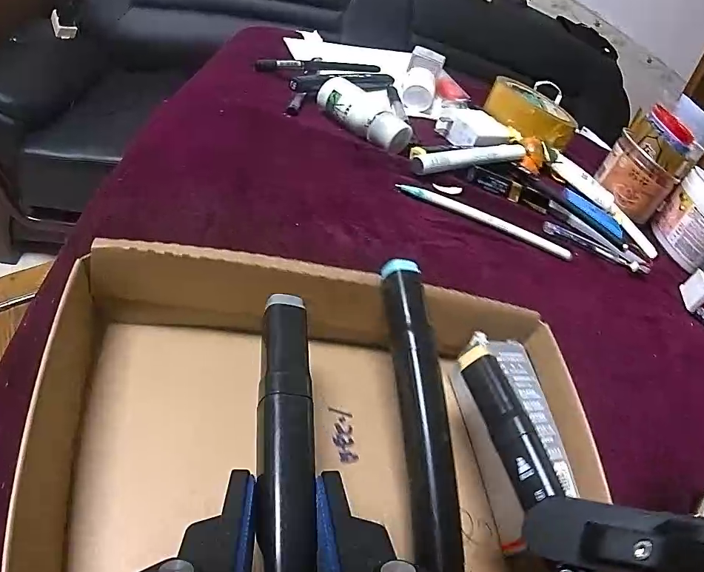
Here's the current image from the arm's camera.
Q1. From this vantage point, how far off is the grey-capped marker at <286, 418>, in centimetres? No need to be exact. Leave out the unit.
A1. 11

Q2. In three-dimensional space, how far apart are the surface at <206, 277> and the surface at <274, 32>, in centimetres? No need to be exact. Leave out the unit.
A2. 46

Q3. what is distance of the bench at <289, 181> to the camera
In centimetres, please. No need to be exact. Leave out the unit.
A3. 27

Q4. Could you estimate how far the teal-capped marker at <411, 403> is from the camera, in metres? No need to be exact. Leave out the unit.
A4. 0.15

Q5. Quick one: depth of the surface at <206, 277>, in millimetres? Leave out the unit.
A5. 157

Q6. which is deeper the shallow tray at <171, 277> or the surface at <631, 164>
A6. surface at <631, 164>

